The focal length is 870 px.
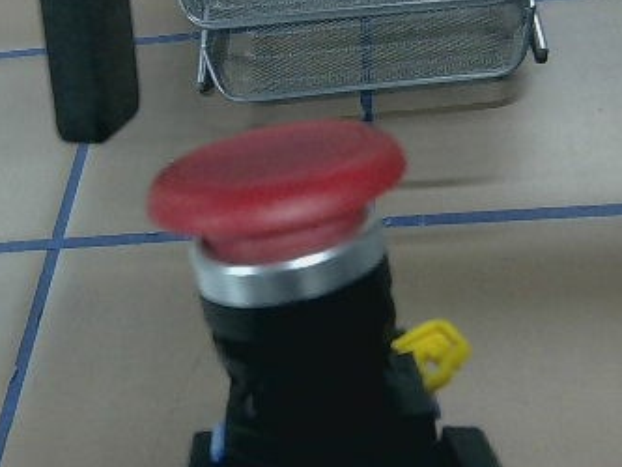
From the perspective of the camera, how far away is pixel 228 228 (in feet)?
0.379

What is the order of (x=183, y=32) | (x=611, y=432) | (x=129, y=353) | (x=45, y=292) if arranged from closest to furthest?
(x=611, y=432), (x=129, y=353), (x=45, y=292), (x=183, y=32)

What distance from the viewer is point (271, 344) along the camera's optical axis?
12.5cm

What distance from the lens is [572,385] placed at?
1.740 ft

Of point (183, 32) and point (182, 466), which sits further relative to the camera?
point (183, 32)

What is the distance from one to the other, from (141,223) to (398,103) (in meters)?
0.226

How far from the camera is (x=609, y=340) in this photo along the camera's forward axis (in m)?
0.545

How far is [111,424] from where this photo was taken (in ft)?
1.825

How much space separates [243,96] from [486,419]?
33.3 centimetres

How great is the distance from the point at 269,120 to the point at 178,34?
6.18 inches

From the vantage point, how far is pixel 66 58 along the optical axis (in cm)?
13.1

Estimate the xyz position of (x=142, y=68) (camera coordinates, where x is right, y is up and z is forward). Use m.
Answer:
(-0.152, 0.150, 0.772)

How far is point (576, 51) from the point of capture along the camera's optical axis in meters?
0.705

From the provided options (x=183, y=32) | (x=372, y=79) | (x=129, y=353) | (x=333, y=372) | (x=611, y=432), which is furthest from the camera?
(x=183, y=32)

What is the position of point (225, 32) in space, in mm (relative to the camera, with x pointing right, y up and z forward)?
(-77, 181, 766)

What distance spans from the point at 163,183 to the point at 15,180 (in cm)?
62.4

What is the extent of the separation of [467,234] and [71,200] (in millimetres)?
310

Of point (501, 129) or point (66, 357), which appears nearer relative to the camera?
point (66, 357)

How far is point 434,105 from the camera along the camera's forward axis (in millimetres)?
690

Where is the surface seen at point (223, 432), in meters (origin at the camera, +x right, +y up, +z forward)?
(-0.014, -0.032, 0.143)

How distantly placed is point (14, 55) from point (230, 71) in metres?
0.233

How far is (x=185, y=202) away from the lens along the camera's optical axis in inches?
4.65

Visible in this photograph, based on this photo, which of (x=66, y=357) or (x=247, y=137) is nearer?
(x=247, y=137)
